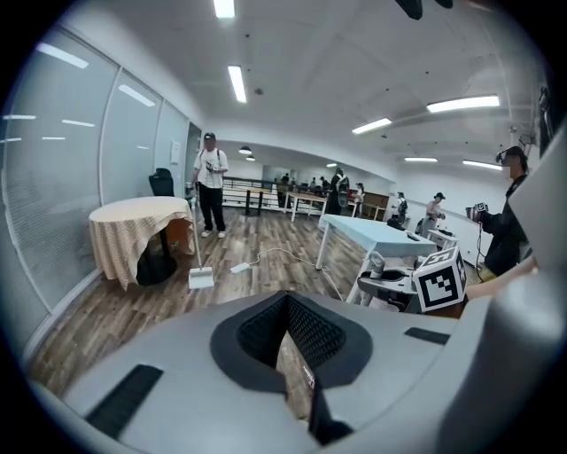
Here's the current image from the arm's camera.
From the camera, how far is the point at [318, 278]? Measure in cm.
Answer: 154.3
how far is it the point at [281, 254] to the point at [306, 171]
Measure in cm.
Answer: 444.1
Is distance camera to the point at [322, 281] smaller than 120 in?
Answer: Yep
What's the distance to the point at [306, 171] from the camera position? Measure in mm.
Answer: 5376
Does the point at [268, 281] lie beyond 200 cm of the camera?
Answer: Nope
